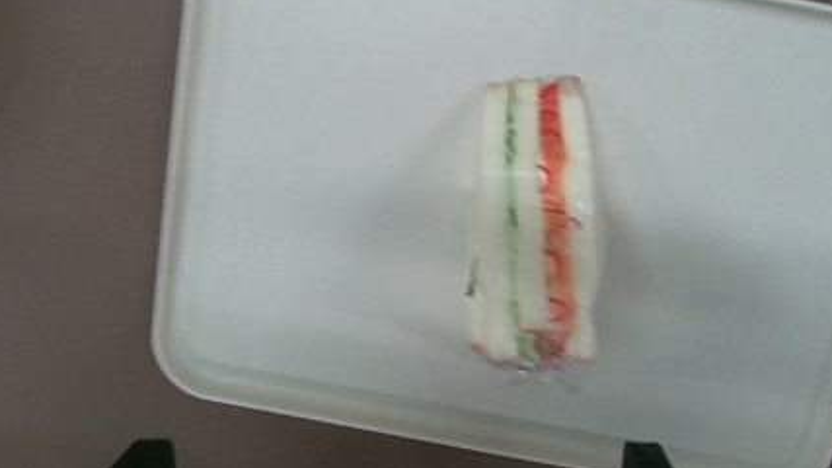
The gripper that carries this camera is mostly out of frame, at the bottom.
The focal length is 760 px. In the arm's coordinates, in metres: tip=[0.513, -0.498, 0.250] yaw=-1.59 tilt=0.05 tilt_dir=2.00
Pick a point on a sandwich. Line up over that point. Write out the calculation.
Sandwich: pixel (530, 229)
Going straight down, the gripper lands at: (457, 221)
Offset right in the picture ≈ 0.036 m
Offset up in the picture ≈ 0.010 m
Picture right, in the arm's axes = (cos(yaw), sin(yaw)) = (cos(-1.59), sin(-1.59)) = (-0.019, -1.000)
Picture up, in the arm's axes = (-sin(yaw), cos(yaw)) = (1.000, -0.019)
Move = offset right × picture right + offset up × picture up = 0.036 × (-0.019, -1.000) + 0.010 × (1.000, -0.019) = (0.009, -0.036) m
Target = tip + move = (0.513, -0.498) + (0.009, -0.036) = (0.522, -0.534) m
Length of the move = √(0.009² + (-0.036)²) = 0.037 m
Already lined up (within 0.02 m)? 0.037 ≥ 0.02, so no
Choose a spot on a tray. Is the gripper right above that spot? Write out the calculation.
Tray: pixel (320, 102)
Going straight down, the gripper lands at: (457, 221)
Offset right in the picture ≈ -0.070 m
Offset up in the picture ≈ 0.064 m
Picture right, in the arm's axes = (cos(yaw), sin(yaw)) = (cos(-1.59), sin(-1.59)) = (-0.019, -1.000)
Picture up, in the arm's axes = (-sin(yaw), cos(yaw)) = (1.000, -0.019)
Move = offset right × picture right + offset up × picture up = -0.070 × (-0.019, -1.000) + 0.064 × (1.000, -0.019) = (0.065, 0.069) m
Target = tip + move = (0.513, -0.498) + (0.065, 0.069) = (0.578, -0.429) m
Length of the move = √(0.065² + 0.069²) = 0.095 m
Lined up (within 0.02 m)? 0.095 ≥ 0.02, so no
